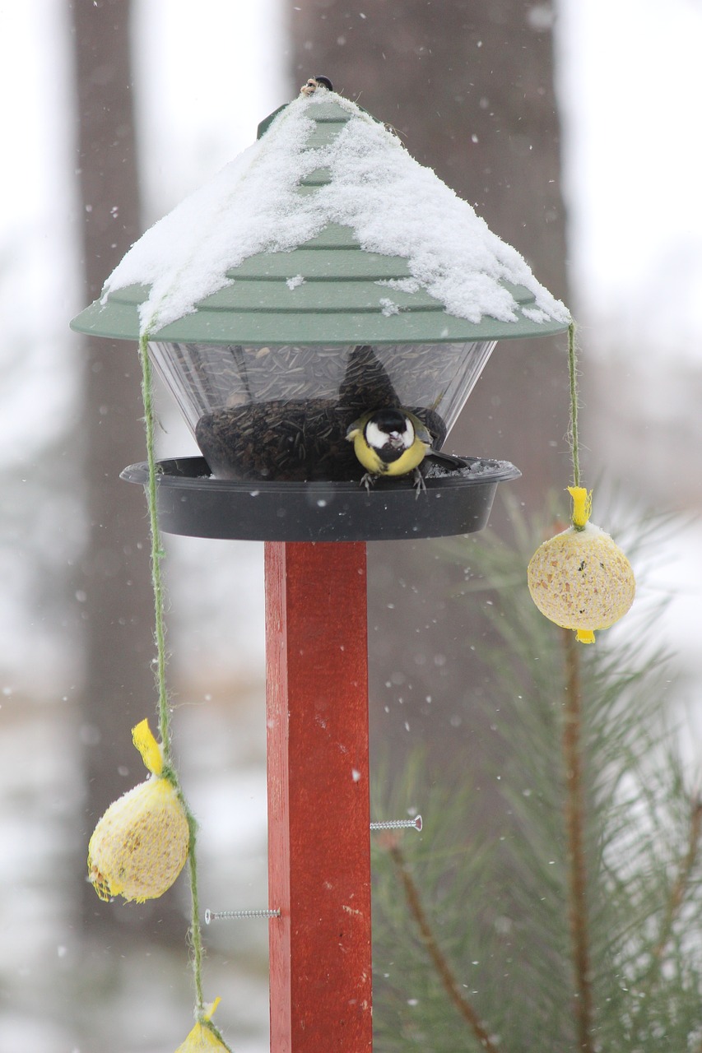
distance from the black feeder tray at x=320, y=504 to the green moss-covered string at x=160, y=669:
13.9 cm
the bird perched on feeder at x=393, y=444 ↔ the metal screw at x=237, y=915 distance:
32.8 cm
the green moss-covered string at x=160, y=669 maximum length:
39.7 cm
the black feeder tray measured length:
22.7 cm
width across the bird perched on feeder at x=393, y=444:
5.3 cm
